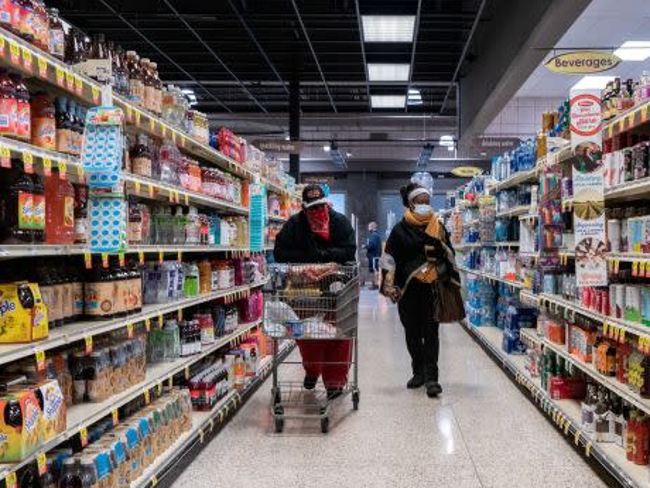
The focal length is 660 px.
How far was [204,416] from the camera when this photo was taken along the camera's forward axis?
4602mm

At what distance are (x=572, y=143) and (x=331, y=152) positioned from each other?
15568 millimetres

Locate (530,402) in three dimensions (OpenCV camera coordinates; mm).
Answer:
(1733, 1335, 5472)

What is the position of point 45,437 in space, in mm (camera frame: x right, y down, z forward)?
(-1074, 748, 2631)

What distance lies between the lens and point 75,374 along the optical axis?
130 inches

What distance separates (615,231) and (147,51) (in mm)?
10388

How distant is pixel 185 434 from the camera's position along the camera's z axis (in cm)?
414

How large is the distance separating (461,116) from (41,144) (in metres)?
12.4

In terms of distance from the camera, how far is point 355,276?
509cm

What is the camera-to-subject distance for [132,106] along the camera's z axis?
11.6 ft

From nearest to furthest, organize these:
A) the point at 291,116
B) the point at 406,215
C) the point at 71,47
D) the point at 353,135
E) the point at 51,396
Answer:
the point at 51,396, the point at 71,47, the point at 406,215, the point at 291,116, the point at 353,135

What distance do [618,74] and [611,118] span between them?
878 cm

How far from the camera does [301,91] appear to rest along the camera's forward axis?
1619 cm

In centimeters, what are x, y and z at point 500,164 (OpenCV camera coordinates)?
(205, -92, 760)

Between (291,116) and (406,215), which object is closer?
(406,215)

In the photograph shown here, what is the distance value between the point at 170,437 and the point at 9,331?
162cm

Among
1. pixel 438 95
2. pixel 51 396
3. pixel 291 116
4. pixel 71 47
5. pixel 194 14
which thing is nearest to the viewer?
pixel 51 396

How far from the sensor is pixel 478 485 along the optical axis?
3.63m

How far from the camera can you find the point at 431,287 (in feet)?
19.3

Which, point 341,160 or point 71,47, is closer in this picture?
point 71,47

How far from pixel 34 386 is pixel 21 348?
0.25 m

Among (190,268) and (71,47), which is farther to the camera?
(190,268)

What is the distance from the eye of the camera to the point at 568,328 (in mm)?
4612
